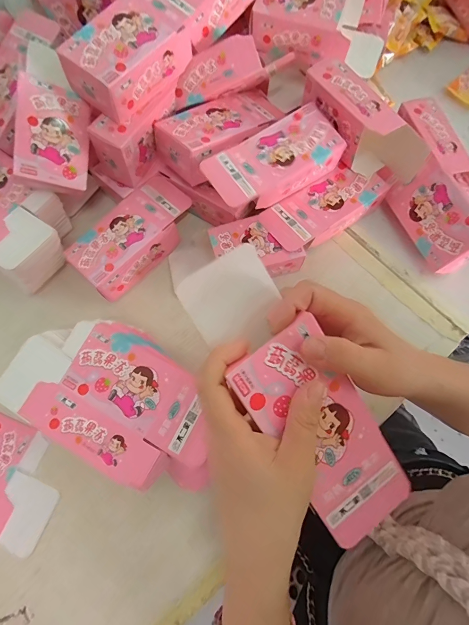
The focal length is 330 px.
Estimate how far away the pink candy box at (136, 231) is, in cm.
42.1
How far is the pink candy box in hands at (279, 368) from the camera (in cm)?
22.5
